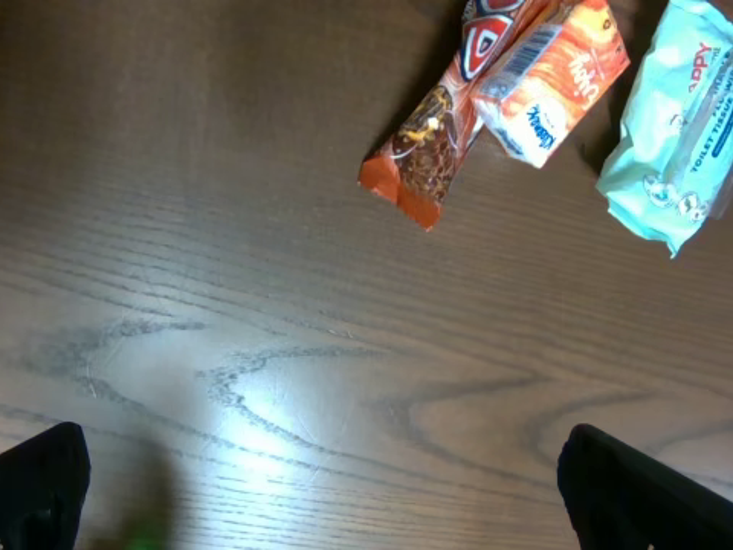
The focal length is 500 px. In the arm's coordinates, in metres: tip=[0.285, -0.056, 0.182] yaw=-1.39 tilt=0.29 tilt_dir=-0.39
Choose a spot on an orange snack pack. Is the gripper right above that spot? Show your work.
Orange snack pack: at (550, 78)
Going straight down, the gripper lands at: (266, 261)
Gap right in the image ≈ 0.135 m
Gap up in the image ≈ 0.096 m
Image right, in the arm's axes = (cos(yaw), sin(yaw)) = (cos(-1.39), sin(-1.39)) = (0.180, -0.984)
Image up, in the arm's axes = (-sin(yaw), cos(yaw)) = (0.984, 0.180)
Move = gap right · image right + gap up · image up = 0.135 · (0.180, -0.984) + 0.096 · (0.984, 0.180) = (0.119, -0.116) m
New position = tip + move = (0.285, -0.056) + (0.119, -0.116) = (0.404, -0.172) m
Length of the move = √(0.119² + (-0.116)²) = 0.166 m
Lined up (within 0.02 m)? 0.166 ≥ 0.02, so no
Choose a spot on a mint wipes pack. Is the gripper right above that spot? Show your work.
Mint wipes pack: at (706, 84)
Going straight down, the gripper lands at: (266, 261)
Gap right in the image ≈ 0.222 m
Gap up in the image ≈ 0.098 m
Image right, in the arm's axes = (cos(yaw), sin(yaw)) = (cos(-1.39), sin(-1.39)) = (0.180, -0.984)
Image up, in the arm's axes = (-sin(yaw), cos(yaw)) = (0.984, 0.180)
Move = gap right · image right + gap up · image up = 0.222 · (0.180, -0.984) + 0.098 · (0.984, 0.180) = (0.136, -0.201) m
New position = tip + move = (0.285, -0.056) + (0.136, -0.201) = (0.421, -0.257) m
Length of the move = √(0.136² + (-0.201)²) = 0.243 m
Lined up (within 0.02 m)? 0.243 ≥ 0.02, so no
